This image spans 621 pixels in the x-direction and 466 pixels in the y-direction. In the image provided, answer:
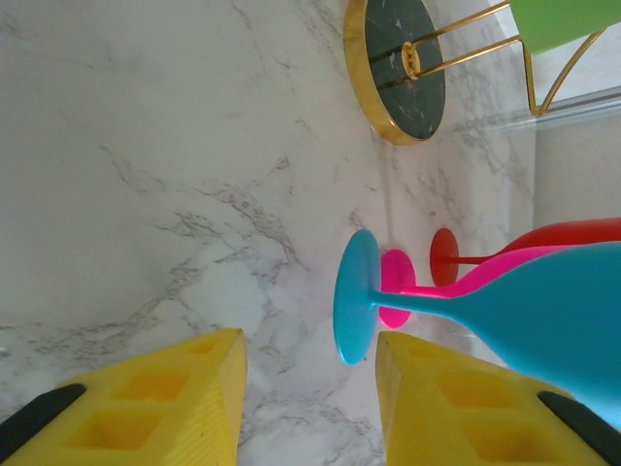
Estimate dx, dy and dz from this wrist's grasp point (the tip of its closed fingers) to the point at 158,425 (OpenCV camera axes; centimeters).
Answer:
(-2.3, -0.1, -4.0)

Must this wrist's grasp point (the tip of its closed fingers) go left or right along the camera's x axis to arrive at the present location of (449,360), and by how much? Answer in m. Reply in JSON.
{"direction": "right", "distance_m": 0.027}

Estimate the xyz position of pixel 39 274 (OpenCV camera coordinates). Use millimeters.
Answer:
(-115, 18, 160)

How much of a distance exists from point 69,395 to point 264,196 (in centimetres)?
19.6

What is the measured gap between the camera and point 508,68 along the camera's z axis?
2.175ft

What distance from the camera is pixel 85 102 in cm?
17.5

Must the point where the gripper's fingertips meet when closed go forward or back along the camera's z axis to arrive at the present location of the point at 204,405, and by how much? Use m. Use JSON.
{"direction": "back", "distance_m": 0.032}

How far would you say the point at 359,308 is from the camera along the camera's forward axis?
0.660 feet

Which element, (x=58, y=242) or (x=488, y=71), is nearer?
(x=58, y=242)

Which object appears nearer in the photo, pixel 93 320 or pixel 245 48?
pixel 93 320

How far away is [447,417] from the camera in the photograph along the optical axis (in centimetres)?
5.7

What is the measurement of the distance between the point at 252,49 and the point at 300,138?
6.6 cm

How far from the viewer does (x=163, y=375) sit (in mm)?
71

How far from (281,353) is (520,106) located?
689 mm

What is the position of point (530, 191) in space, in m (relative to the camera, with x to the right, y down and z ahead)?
(0.431, -0.077, 0.734)

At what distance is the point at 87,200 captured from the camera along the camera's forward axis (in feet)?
0.571

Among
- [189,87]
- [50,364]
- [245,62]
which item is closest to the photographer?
[50,364]

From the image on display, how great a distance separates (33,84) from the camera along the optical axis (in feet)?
0.527

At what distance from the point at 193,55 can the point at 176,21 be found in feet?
0.062

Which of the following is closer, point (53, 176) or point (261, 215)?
point (53, 176)

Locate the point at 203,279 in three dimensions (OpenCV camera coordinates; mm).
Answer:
(-60, 27, 216)

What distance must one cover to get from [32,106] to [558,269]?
245mm

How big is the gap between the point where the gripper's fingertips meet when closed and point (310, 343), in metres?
0.189

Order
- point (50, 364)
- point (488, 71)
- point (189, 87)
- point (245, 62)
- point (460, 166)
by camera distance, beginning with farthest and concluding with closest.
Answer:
1. point (488, 71)
2. point (460, 166)
3. point (245, 62)
4. point (189, 87)
5. point (50, 364)

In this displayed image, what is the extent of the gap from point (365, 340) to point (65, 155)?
172mm

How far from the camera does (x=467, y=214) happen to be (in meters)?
0.497

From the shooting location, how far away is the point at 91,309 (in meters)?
0.174
